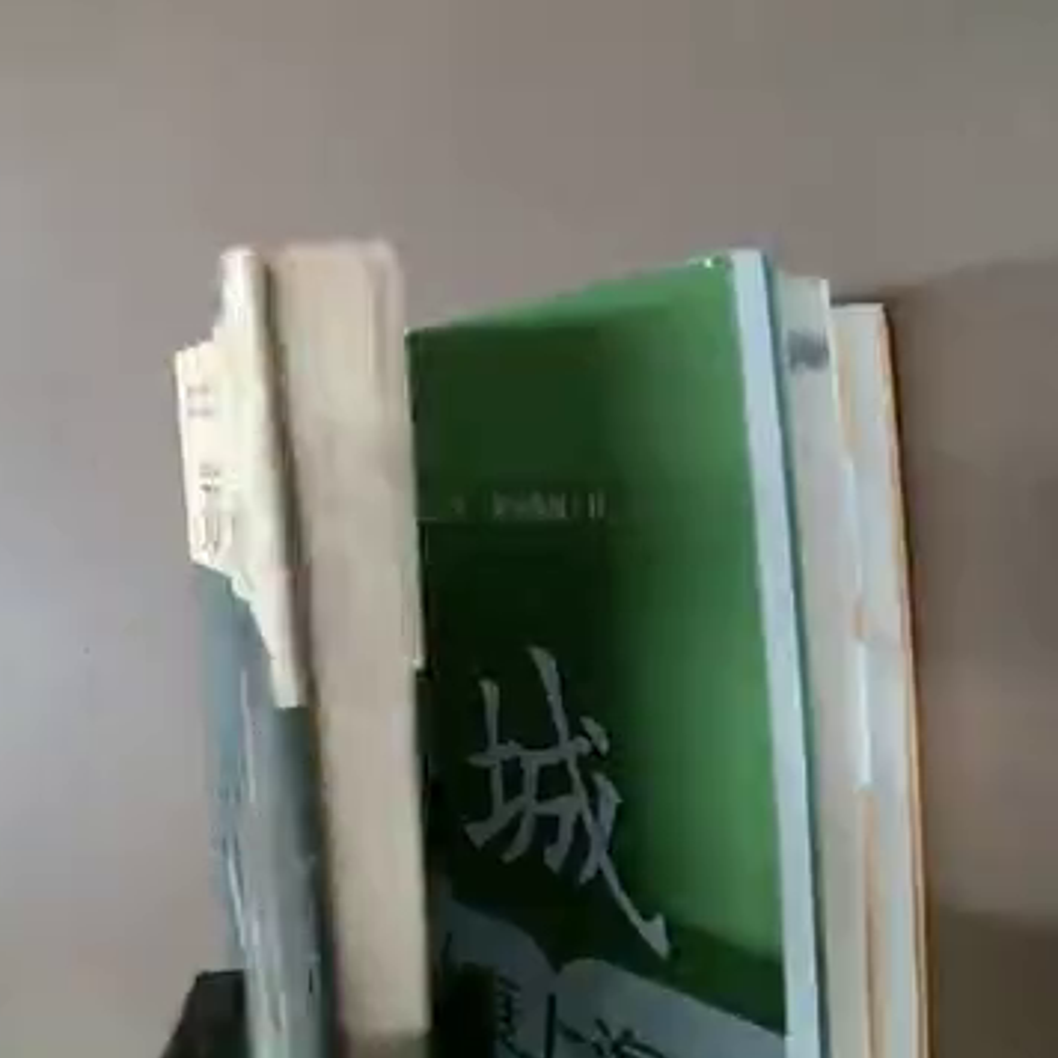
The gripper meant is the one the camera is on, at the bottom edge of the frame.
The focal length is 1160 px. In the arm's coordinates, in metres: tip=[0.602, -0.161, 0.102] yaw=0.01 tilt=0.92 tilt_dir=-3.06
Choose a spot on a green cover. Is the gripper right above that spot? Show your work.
Green cover: at (598, 646)
Where the gripper would land: (637, 908)
Error right in the picture ≈ -0.009 m
Error up in the picture ≈ 0.043 m
Picture right, in the arm's axes = (cos(yaw), sin(yaw)) = (cos(0.01), sin(0.01)) = (1.000, 0.010)
Picture up, in the arm's axes = (-sin(yaw), cos(yaw)) = (-0.010, 1.000)
Move = error right · picture right + error up · picture up = -0.009 · (1.000, 0.010) + 0.043 · (-0.010, 1.000) = (-0.009, 0.043) m
New position = tip + move = (0.602, -0.161) + (-0.009, 0.043) = (0.593, -0.118) m
Length of the move = √((-0.009)² + 0.043²) = 0.044 m
Lined up (within 0.02 m)? 0.044 ≥ 0.02, so no
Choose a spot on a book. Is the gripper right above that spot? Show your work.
Book: at (310, 646)
Where the gripper would land: (637, 908)
Error right in the picture ≈ 0.015 m (measured in the arm's xy plane; from this camera angle, the point appears left of the landing spot)
Error up in the picture ≈ 0.056 m
Picture right, in the arm's axes = (cos(yaw), sin(yaw)) = (cos(0.01), sin(0.01)) = (1.000, 0.010)
Picture up, in the arm's axes = (-sin(yaw), cos(yaw)) = (-0.010, 1.000)
Move = error right · picture right + error up · picture up = 0.015 · (1.000, 0.010) + 0.056 · (-0.010, 1.000) = (0.014, 0.056) m
New position = tip + move = (0.602, -0.161) + (0.014, 0.056) = (0.616, -0.105) m
Length of the move = √(0.014² + 0.056²) = 0.058 m
Lined up (within 0.02 m)? 0.058 ≥ 0.02, so no
